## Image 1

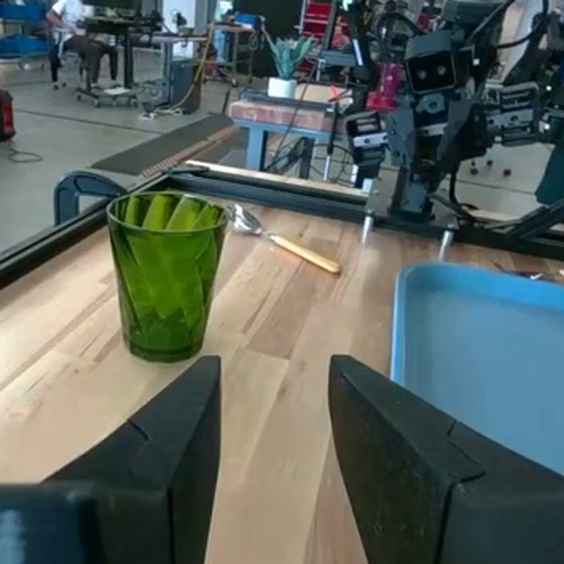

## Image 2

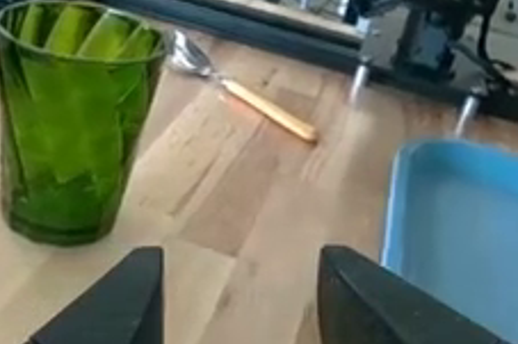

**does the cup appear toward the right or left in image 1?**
left

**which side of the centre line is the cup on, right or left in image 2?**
left

